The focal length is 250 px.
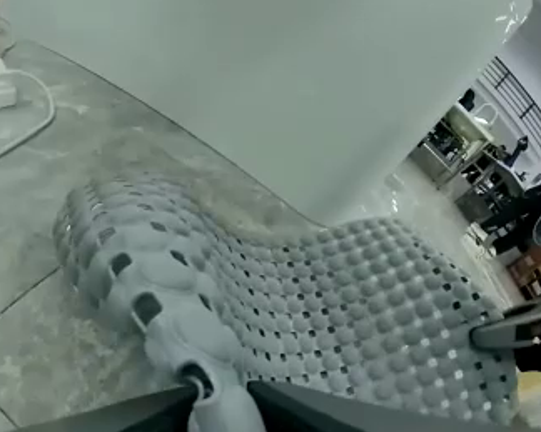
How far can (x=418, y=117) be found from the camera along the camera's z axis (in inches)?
15.25

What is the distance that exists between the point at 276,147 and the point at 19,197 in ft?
1.372

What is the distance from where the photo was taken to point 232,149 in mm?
515

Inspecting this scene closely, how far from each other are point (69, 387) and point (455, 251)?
156.9cm

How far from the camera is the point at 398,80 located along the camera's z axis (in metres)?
0.367

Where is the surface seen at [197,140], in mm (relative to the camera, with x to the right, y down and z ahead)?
(-150, -163, 523)

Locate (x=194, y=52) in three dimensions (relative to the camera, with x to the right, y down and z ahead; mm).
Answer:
(-137, -323, 448)

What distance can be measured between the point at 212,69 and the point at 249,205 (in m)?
0.274

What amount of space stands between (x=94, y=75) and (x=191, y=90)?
0.303m

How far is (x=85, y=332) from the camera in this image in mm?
175

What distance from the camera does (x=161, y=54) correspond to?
1.532 feet

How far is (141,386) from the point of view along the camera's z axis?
6.71 inches

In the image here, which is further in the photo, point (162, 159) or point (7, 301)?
point (162, 159)

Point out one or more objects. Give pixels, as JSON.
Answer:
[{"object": "white curved panel", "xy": [261, 24]}, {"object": "mat", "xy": [311, 307]}]

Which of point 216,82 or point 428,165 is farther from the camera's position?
point 428,165

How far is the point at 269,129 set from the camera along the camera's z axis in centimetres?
47.3

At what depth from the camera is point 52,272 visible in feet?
0.635

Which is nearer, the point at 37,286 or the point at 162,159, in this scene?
the point at 37,286
